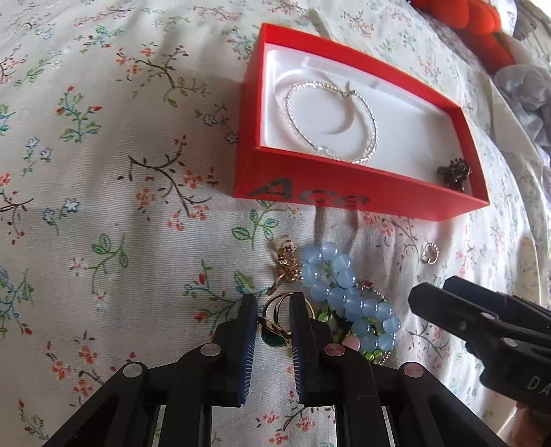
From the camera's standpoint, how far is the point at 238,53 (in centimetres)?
16.0

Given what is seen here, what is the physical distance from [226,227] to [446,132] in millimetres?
188

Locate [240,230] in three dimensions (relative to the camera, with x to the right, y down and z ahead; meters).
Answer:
(-0.020, 0.000, 0.136)

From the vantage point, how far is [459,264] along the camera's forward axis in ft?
0.628

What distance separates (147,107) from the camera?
4.95 inches

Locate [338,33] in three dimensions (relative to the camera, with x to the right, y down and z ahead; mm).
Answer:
(74, -233, 222)

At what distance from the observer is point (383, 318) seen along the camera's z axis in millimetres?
141

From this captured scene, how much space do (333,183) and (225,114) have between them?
0.085 m

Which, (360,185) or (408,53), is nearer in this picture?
(360,185)

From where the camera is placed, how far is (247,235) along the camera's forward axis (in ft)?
0.448

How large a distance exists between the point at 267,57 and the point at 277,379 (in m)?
0.183

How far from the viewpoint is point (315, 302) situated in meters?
0.143

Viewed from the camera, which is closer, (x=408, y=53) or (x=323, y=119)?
(x=323, y=119)

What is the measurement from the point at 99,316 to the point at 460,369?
290mm

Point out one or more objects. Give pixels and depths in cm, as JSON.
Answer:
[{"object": "green stone", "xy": [275, 338], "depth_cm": 12.3}, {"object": "bed", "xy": [103, 206], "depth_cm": 10.7}]

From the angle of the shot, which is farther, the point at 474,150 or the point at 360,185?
the point at 474,150

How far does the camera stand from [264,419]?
11.1cm

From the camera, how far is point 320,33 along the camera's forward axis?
0.680 feet
